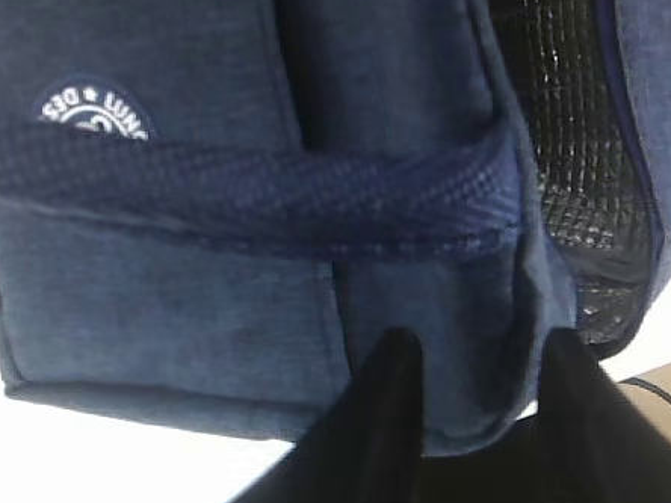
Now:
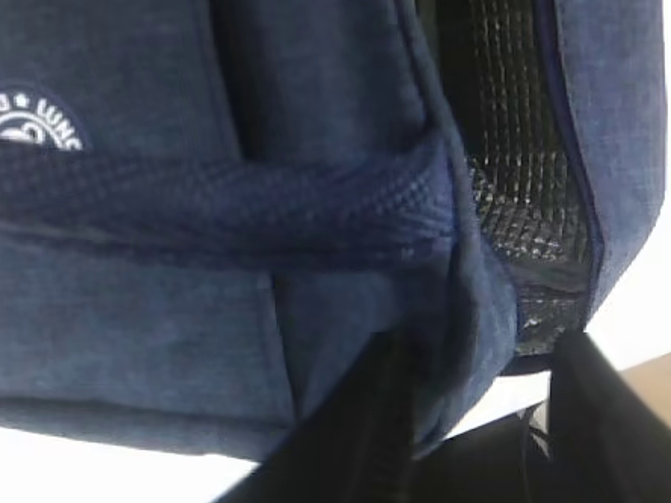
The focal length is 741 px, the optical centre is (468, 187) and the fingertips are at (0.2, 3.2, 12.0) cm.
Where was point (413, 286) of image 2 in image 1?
[479, 277]
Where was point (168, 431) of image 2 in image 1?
[232, 416]
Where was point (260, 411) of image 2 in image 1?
[321, 398]
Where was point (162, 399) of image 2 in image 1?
[225, 385]
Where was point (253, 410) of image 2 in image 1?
[313, 396]
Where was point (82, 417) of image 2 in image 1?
[149, 402]
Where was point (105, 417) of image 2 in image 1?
[171, 402]
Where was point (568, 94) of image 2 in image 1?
[627, 81]
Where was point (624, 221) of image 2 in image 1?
out of view
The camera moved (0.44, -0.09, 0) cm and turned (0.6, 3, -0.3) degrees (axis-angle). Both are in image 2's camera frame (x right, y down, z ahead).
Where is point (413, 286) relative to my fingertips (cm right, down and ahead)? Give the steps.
In image 1: (479, 277)
Lens distortion: small
Without the rotation = (479, 277) rotated by (-0.6, -3, 0.3) degrees = (440, 285)
Parallax in x = 440 − 413 = 27 px
Pixels from centre = 440 − 468 = -28 px
Depth = (focal length × move right − pixels from centre × move ahead) / parallax = (741 × 0.44 − (-28) × 0) / 27 = (326.04 − 0) / 27 = 326.04 / 27 = 12.1 cm
Right of the camera = (x − centre x) × depth / focal length = (413 − 468) × 12.1 / 741 = -0.9 cm
Down from the camera = (y − centre y) × depth / focal length = (286 − 187) × 12.1 / 741 = 1.6 cm
Offset = (right, down, depth) − fingertips = (-0.9, 1.6, 12.1) − (0.2, 3.2, 12.0) = (-1.1, -1.6, 0.1) cm
Between the fingers? maybe
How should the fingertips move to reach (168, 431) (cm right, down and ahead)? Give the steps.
In image 1: (232, 416)
Lens distortion: small
Without the rotation = (232, 416) rotated by (-0.6, -3, 0.3) degrees = (186, 427)
Parallax in x = 186 − 168 = 18 px
Pixels from centre = 186 − 468 = -282 px
Depth = (focal length × move right − pixels from centre × move ahead) / parallax = (741 × 0.44 − (-282) × 0) / 18 = (326.04 − 0) / 18 = 326.04 / 18 = 18.1 cm
Right of the camera = (x − centre x) × depth / focal length = (168 − 468) × 18.1 / 741 = -7.3 cm
Down from the camera = (y − centre y) × depth / focal length = (431 − 187) × 18.1 / 741 = 6.0 cm
Offset = (right, down, depth) − fingertips = (-7.3, 6.0, 18.1) − (0.2, 3.2, 12.0) = (-7.5, 2.8, 6.1) cm
Between the fingers? no
